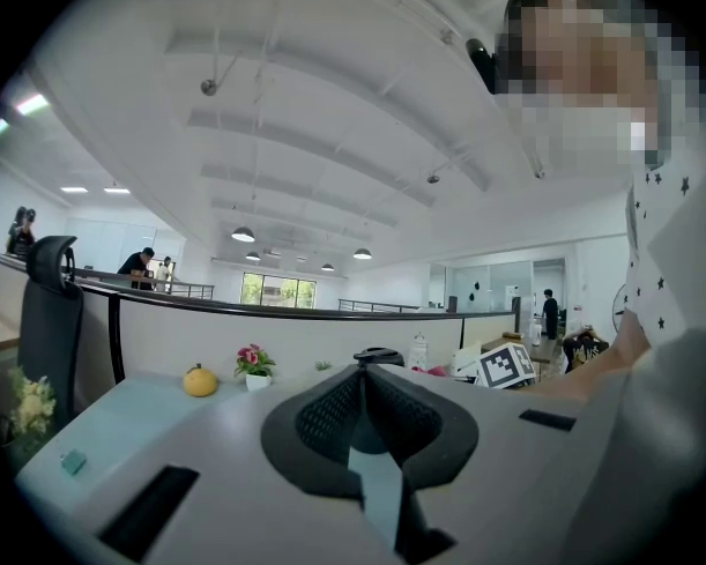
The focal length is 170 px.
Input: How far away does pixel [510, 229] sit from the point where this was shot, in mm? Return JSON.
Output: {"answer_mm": 2618}
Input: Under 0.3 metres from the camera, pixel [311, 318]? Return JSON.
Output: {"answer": false}
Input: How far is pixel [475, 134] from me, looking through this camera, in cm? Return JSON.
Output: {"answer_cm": 184.7}
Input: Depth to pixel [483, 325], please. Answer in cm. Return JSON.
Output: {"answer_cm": 132.8}
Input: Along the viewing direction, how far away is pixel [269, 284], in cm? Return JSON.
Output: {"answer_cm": 565.7}
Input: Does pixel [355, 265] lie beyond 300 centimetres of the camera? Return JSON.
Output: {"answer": true}
